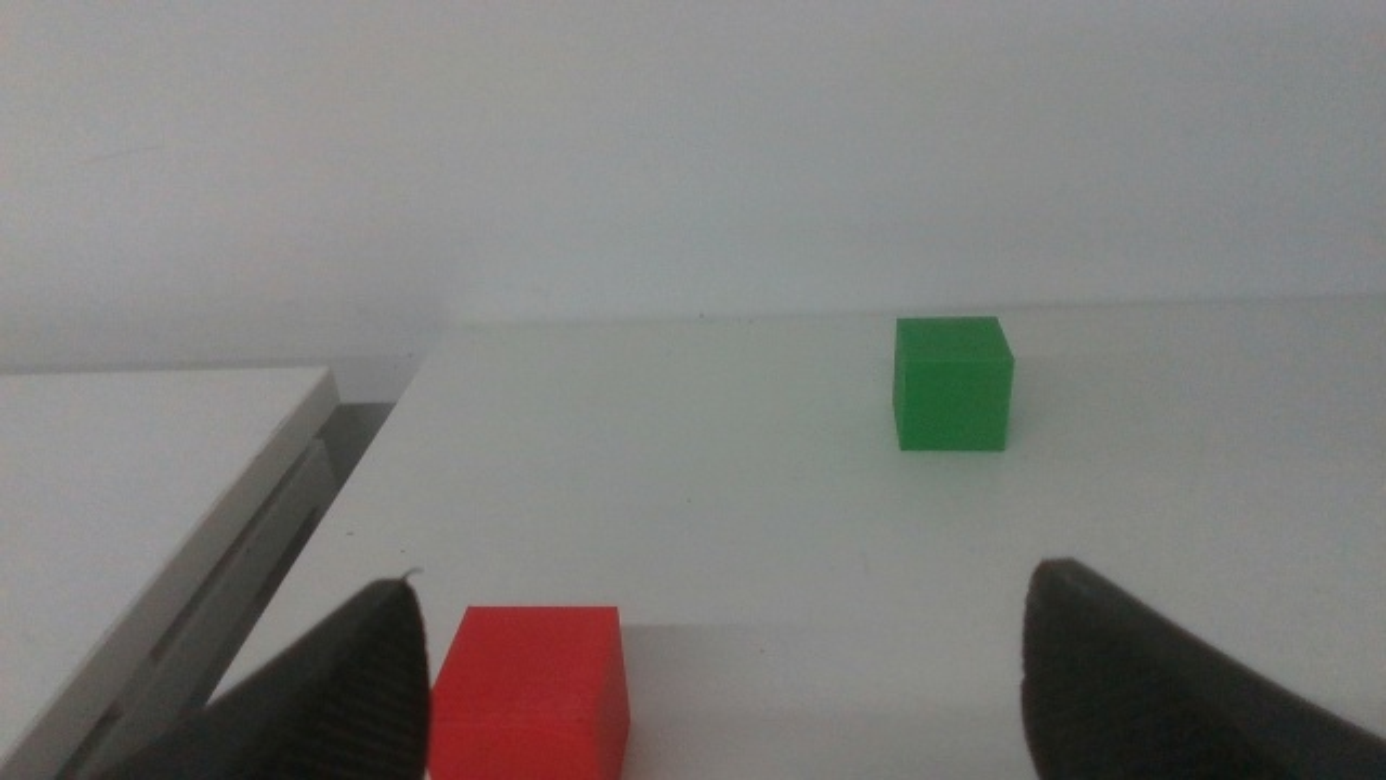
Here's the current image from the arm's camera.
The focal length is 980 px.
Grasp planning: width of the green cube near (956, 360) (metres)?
0.054
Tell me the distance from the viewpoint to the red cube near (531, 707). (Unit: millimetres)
281
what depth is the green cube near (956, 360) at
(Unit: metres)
0.463
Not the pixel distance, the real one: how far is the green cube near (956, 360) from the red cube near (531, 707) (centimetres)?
27.0
